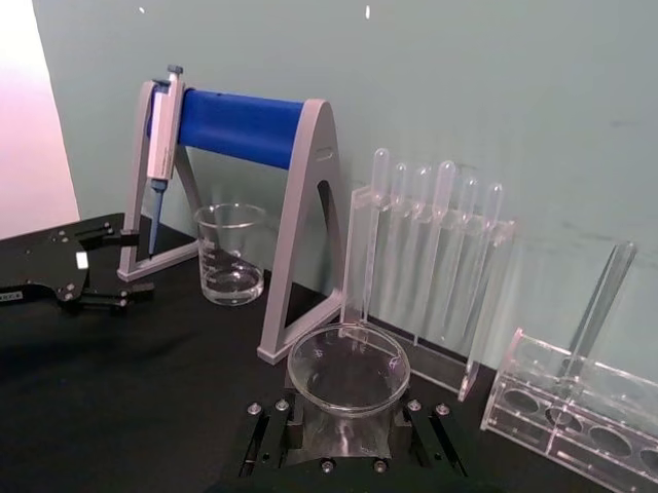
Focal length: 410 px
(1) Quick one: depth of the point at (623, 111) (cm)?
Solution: roughly 31.9 centimeters
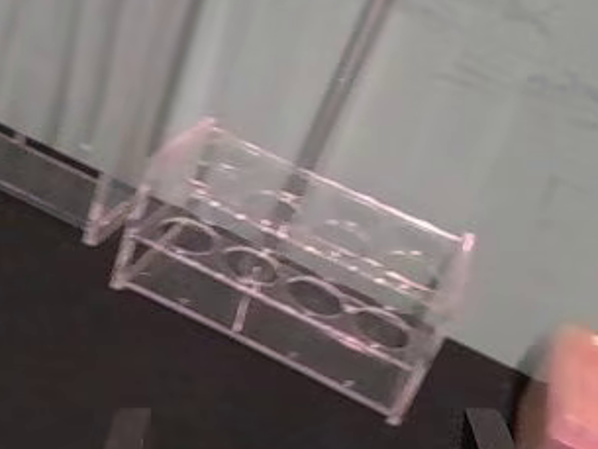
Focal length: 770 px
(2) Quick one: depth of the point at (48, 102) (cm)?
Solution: roughly 46.2 centimeters
